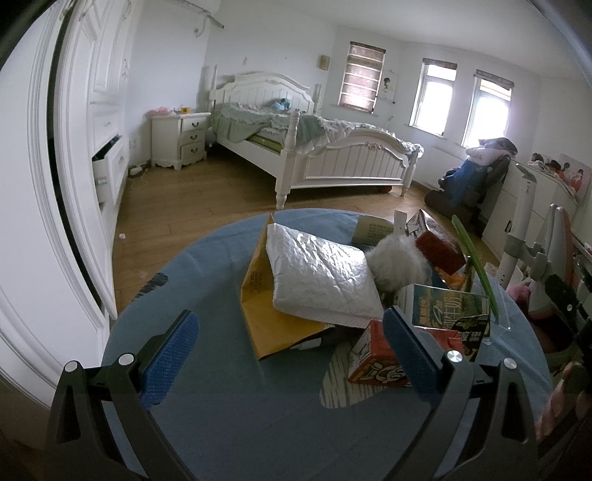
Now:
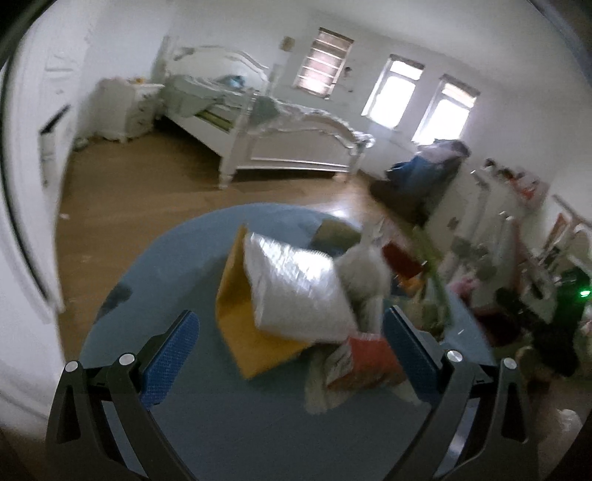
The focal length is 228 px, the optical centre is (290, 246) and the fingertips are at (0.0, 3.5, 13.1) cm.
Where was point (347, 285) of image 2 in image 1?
[378, 275]
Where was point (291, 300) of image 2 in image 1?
[308, 280]
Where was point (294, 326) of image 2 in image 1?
[311, 307]
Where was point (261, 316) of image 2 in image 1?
[276, 294]
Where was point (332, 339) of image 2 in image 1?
[353, 324]
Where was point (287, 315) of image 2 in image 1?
[303, 295]
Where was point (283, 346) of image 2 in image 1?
[300, 329]
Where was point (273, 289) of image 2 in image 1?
[288, 269]
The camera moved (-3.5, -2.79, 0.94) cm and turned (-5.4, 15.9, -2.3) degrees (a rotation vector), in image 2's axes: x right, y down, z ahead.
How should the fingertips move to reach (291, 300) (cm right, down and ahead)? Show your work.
Match in image 1: (308, 280)
Lens distortion: small
Without the rotation = (308, 280) rotated by (5.4, -15.9, 2.3) degrees = (243, 258)
Shift in x = 243 - 291 = -48 px
Pixels from centre = 243 - 290 = -47 px
Depth = (focal length * move right - pixels from centre * move ahead) / shift = (228 * (-3.5) - (-47) * 0.94) / (-48) = (-798 - (-44.18)) / (-48) = -753.82 / (-48) = 15.7 cm
Right of the camera = (x - centre x) * depth / focal length = (291 - 290) * 15.7 / 228 = 0.1 cm
Down from the camera = (y - centre y) * depth / focal length = (300 - 246) * 15.7 / 228 = 3.7 cm
From the fingertips = (right, down, depth) - fingertips = (0.1, 3.7, 15.7) - (0.0, 3.5, 13.1) = (0.1, 0.2, 2.6) cm
Would closing now pinch that exact spot? no
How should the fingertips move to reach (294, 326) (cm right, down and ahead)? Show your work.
Match in image 1: (311, 307)
Lens distortion: small
Without the rotation = (311, 307) rotated by (5.4, -15.9, 2.3) degrees = (245, 285)
Shift in x = 245 - 294 = -49 px
Pixels from centre = 245 - 290 = -45 px
Depth = (focal length * move right - pixels from centre * move ahead) / shift = (228 * (-3.5) - (-45) * 0.94) / (-49) = (-798 - (-42.3)) / (-49) = -755.7 / (-49) = 15.4 cm
Right of the camera ~ 0.3 cm
Down from the camera ~ 5.6 cm
From the fingertips = (right, down, depth) - fingertips = (0.3, 5.6, 15.4) - (0.0, 3.5, 13.1) = (0.3, 2.1, 2.3) cm
Would closing now pinch that exact spot? no
